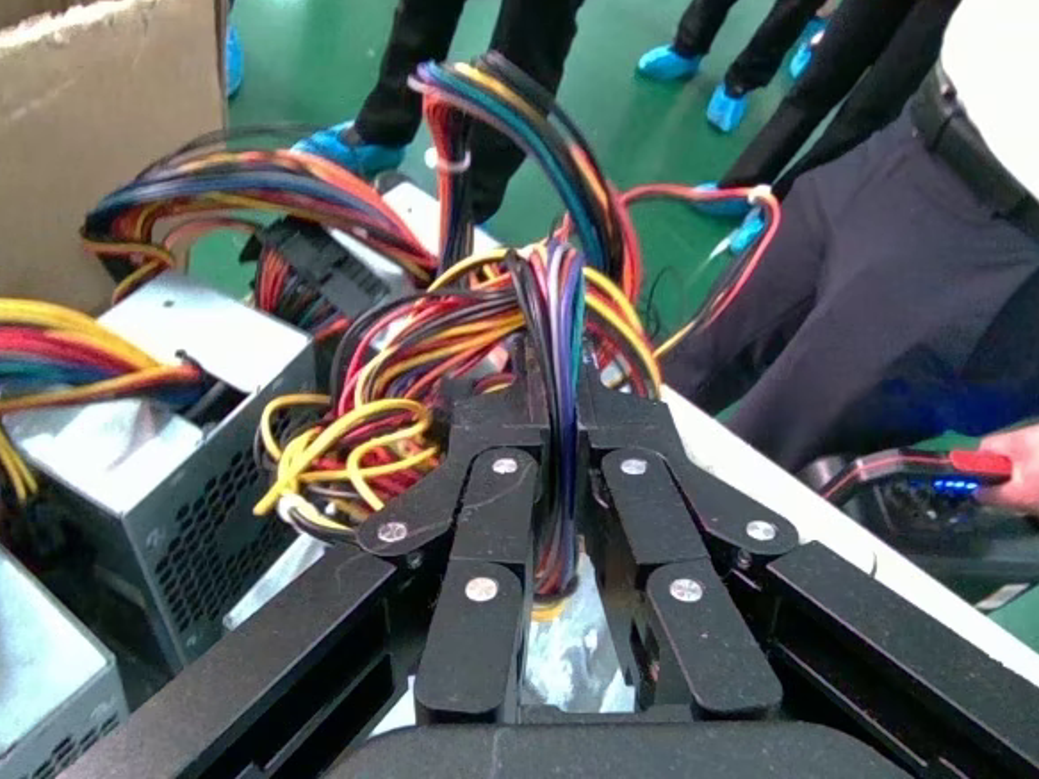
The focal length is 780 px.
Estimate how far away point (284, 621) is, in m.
0.086
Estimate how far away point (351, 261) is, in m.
0.286
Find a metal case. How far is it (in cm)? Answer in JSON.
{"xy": [164, 480], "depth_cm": 22.7}
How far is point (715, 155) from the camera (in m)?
2.207
